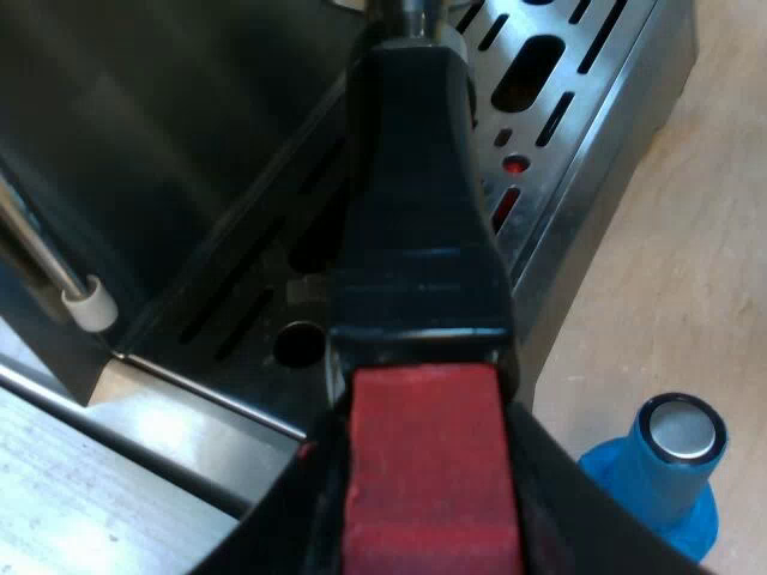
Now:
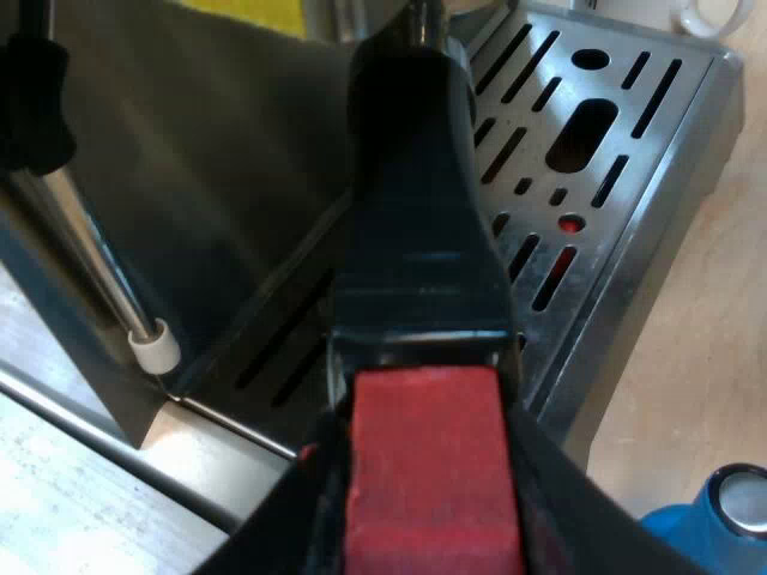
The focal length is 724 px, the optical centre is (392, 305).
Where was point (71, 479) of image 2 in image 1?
[19, 439]
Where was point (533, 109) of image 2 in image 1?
[480, 48]
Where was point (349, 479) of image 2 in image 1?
on the gripper
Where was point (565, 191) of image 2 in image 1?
[510, 131]
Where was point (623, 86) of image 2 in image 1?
[571, 21]
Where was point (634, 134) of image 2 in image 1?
[581, 69]
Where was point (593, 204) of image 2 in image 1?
[538, 143]
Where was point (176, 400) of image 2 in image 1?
[120, 357]
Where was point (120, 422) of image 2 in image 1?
[65, 382]
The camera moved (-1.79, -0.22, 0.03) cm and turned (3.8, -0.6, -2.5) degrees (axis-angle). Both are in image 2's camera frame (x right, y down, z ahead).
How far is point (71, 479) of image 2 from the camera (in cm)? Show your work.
Match in image 1: (19, 439)
Lens distortion: small
Without the rotation = (19, 439) rotated by (-3.8, 0.6, 2.5) degrees = (17, 472)
Shift in x = 17 - 71 = -54 px
Pixels from centre = 17 - 392 = -375 px
Depth = (focal length * move right - pixels from centre * move ahead) / shift = (724 * (-1.79) - (-375) * 0.03) / (-54) = (-1295.96 - (-11.25)) / (-54) = -1284.71 / (-54) = 23.8 cm
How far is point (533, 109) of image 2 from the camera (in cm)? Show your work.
Match in image 1: (480, 48)
Lens distortion: small
Without the rotation = (480, 48) rotated by (-3.8, 0.6, 2.5) degrees = (496, 105)
Shift in x = 496 - 533 = -37 px
Pixels from centre = 496 - 392 = 104 px
Depth = (focal length * move right - pixels from centre * move ahead) / shift = (724 * (-1.79) - 104 * 0.03) / (-37) = (-1295.96 - 3.12) / (-37) = -1299.08 / (-37) = 35.1 cm
